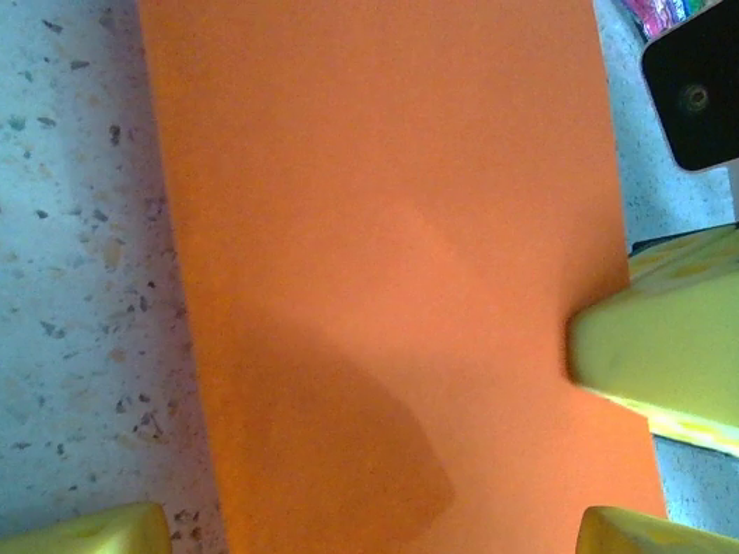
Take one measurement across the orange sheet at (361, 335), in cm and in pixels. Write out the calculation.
True span ≈ 8.2 cm
Edge pixels: (198, 357), (584, 305)
Apparent span = √((584 − 198)² + (357 − 305)²) = 389 px
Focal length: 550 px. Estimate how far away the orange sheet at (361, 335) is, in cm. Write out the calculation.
Depth = focal length × true span / apparent span = 550 × 8.2 / 389 = 11.6 cm
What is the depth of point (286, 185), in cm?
10.2
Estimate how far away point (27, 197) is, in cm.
9.6
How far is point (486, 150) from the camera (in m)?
0.112
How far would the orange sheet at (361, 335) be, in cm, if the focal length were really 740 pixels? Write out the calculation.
Depth = focal length × true span / apparent span = 740 × 8.2 / 389 = 15.6 cm
